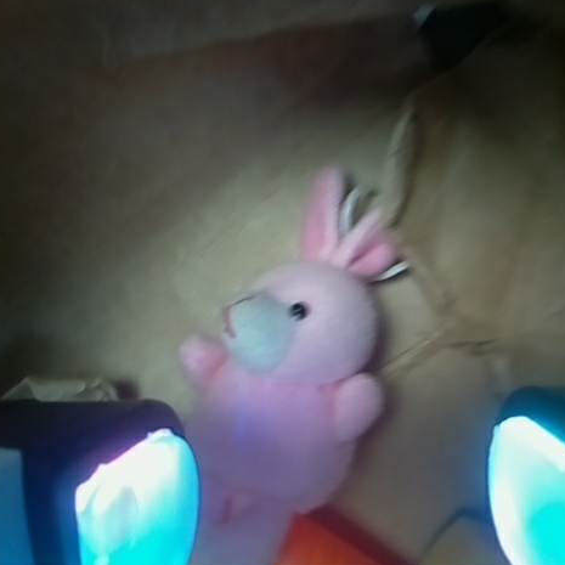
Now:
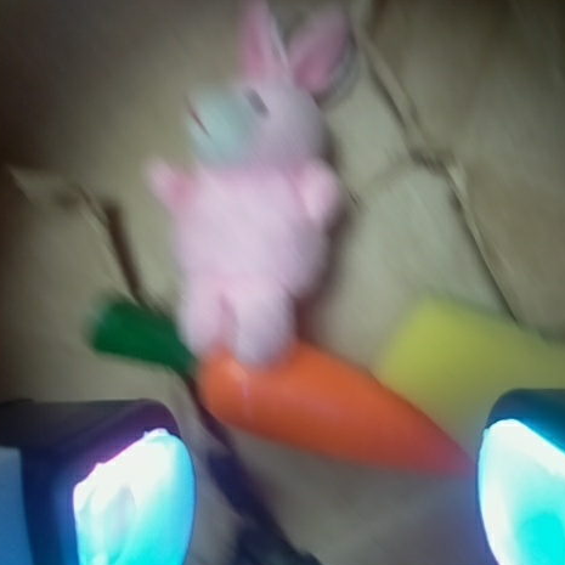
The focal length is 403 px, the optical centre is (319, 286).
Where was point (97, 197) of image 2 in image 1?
[111, 380]
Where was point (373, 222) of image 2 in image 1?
[406, 409]
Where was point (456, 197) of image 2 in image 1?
[495, 381]
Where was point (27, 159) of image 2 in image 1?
[37, 332]
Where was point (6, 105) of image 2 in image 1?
[12, 281]
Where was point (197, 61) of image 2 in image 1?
[213, 233]
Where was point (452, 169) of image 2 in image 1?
[491, 353]
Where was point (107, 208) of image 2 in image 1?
[123, 388]
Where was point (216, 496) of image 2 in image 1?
out of view
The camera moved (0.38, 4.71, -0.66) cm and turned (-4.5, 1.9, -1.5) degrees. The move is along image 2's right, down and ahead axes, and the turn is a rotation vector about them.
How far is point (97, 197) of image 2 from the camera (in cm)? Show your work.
Same point in image 1: (111, 380)
Lens distortion: too large to triangulate
Depth ≈ 13.2 cm
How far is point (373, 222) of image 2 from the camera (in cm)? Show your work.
Same point in image 1: (406, 409)
Lens distortion: small
With the camera's turn undone = (406, 409) rotated by (4.5, -1.9, 1.5) degrees = (388, 376)
Parallax in y = 376 − 222 = 154 px
Pixels from centre = 376 − 286 = 90 px
Depth = (focal length × move down − pixels from centre × move ahead) / parallax = (403 × 4.71 − 90 × (-0.66)) / 154 = (1898.13 − (-59.4)) / 154 = 1957.53 / 154 = 12.7 cm
